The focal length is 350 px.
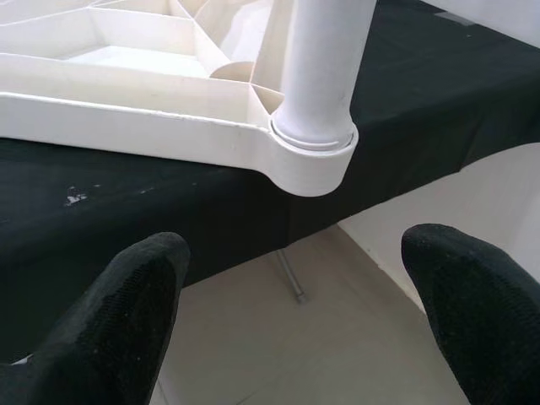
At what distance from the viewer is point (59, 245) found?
8.21 inches

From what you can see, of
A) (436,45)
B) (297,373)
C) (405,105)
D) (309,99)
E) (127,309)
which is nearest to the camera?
(127,309)

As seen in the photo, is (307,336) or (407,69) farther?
(307,336)

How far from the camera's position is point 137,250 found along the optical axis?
0.266 feet

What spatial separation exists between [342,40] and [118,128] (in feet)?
0.521

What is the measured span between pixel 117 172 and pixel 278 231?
0.134 m

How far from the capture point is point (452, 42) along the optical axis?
1.481 ft

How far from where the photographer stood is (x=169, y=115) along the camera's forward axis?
0.755 ft

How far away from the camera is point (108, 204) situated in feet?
0.722

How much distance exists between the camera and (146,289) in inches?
2.87

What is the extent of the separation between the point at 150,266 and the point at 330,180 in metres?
0.174

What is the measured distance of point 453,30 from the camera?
19.12 inches

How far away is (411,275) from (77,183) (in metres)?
0.218

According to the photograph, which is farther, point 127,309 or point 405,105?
point 405,105

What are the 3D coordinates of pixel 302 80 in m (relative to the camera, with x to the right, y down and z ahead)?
(0.016, -0.071, 0.200)

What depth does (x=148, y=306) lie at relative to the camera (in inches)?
2.88

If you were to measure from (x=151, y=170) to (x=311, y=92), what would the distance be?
12.2 cm

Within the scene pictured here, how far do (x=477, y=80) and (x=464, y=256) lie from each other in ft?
1.229

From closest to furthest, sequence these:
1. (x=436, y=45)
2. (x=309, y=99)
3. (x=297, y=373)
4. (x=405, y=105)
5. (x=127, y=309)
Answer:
(x=127, y=309), (x=309, y=99), (x=405, y=105), (x=436, y=45), (x=297, y=373)

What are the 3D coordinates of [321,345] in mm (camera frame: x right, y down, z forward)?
(116, 349, 840)

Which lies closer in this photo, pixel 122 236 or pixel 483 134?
pixel 122 236

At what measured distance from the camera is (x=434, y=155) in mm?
362
